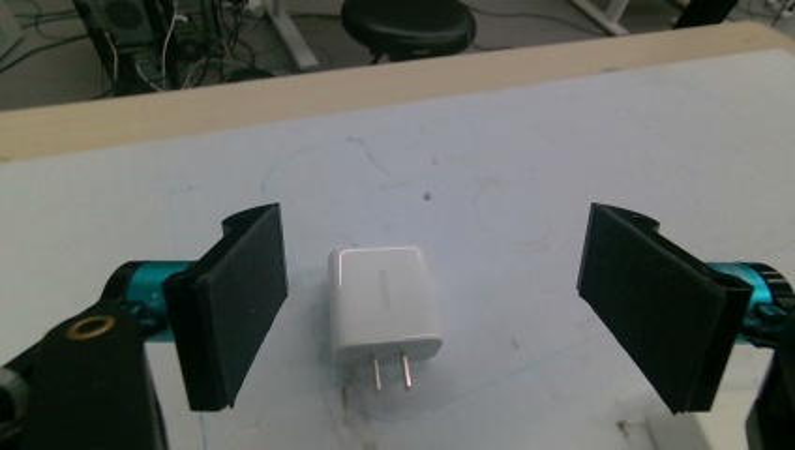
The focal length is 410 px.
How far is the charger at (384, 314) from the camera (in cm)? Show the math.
Real size: about 5.1 cm
Endpoints: (383, 247), (386, 360)
Size in pixels = sqrt((386 - 383)^2 + (360 - 247)^2) = 113 px
Depth = focal length * real size / size in pixels = 410 * 5.1 / 113 = 18.5 cm
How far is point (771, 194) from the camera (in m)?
0.302
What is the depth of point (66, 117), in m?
0.274
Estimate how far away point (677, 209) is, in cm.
27.9
